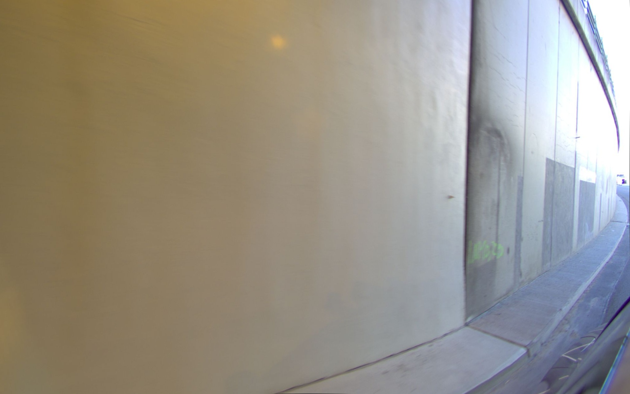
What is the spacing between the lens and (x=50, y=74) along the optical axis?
67.3 inches

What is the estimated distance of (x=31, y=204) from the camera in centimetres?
170

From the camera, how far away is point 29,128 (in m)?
1.68

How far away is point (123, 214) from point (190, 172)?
435 mm

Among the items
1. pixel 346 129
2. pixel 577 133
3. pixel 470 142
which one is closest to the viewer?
pixel 346 129

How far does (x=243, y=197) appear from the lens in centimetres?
215

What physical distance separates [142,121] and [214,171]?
488 mm

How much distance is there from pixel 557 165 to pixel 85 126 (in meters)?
7.37

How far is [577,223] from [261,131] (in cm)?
868

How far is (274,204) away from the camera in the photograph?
2.25m

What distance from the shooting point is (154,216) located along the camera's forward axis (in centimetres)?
192

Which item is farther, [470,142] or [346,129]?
[470,142]

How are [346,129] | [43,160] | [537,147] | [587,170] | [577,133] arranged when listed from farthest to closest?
[587,170]
[577,133]
[537,147]
[346,129]
[43,160]

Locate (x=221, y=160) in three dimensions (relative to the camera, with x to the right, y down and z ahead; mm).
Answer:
(-567, -200, 2071)

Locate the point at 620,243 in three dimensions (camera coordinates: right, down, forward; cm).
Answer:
(880, 137, 925)

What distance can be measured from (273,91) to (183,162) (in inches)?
29.2

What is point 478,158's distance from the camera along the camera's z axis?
364cm

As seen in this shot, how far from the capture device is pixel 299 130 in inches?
92.6

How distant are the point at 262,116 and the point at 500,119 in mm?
3327

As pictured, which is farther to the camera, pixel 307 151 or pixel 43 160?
pixel 307 151

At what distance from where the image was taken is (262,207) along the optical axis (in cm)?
221

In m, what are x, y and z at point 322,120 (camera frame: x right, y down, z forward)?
(0.09, -0.52, 2.43)

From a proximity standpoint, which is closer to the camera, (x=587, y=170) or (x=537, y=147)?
(x=537, y=147)
